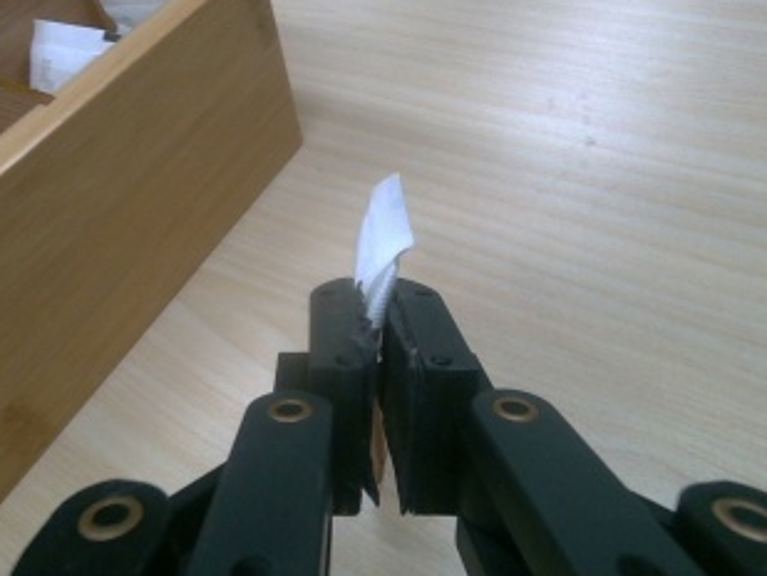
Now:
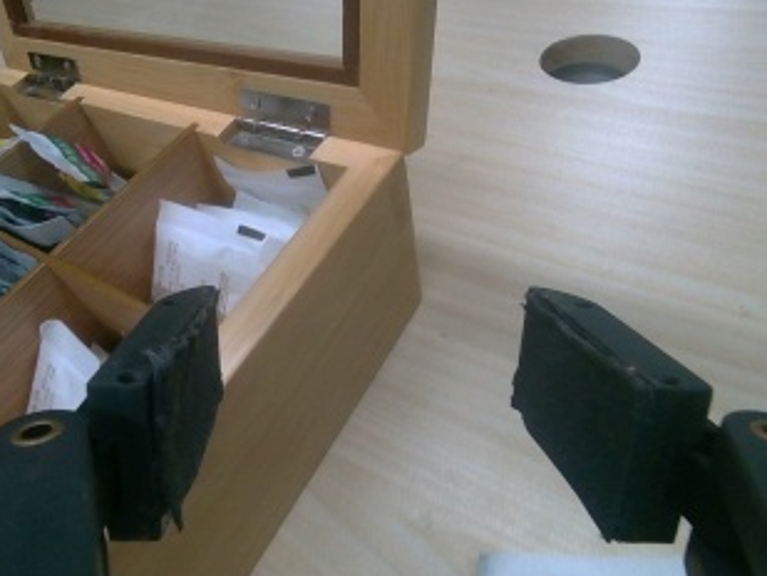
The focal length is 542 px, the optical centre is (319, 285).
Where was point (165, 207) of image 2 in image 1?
[38, 26]
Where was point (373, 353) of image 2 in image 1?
[246, 177]
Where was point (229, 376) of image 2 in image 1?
[59, 121]
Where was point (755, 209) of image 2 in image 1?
[617, 61]
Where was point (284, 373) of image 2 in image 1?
[130, 149]
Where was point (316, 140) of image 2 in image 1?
out of view
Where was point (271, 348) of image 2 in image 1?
[110, 112]
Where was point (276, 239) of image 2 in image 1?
hidden
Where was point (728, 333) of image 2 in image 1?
[575, 158]
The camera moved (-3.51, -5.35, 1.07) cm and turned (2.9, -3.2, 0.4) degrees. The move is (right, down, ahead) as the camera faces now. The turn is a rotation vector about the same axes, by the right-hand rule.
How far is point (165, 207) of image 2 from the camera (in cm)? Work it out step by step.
Same point in image 1: (38, 26)
Lens distortion: small
Without the rotation = (38, 26) rotated by (-2.9, 3.2, -0.4) degrees = (79, 67)
Parallax in y = 67 - 207 = -140 px
Pixels from centre = 67 - 285 = -218 px
Depth = (focal length * move down - pixels from centre * move ahead) / parallax = (542 * (-5.35) - (-218) * 1.07) / (-140) = (-2899.7 - (-233.26)) / (-140) = -2666.44 / (-140) = 19.0 cm
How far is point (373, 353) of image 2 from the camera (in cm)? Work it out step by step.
Same point in image 1: (246, 177)
Lens distortion: small
Without the rotation = (246, 177) rotated by (-2.9, 3.2, -0.4) degrees = (276, 206)
Parallax in y = 206 - 353 = -147 px
Pixels from centre = 206 - 285 = -79 px
Depth = (focal length * move down - pixels from centre * move ahead) / parallax = (542 * (-5.35) - (-79) * 1.07) / (-147) = (-2899.7 - (-84.53)) / (-147) = -2815.17 / (-147) = 19.2 cm
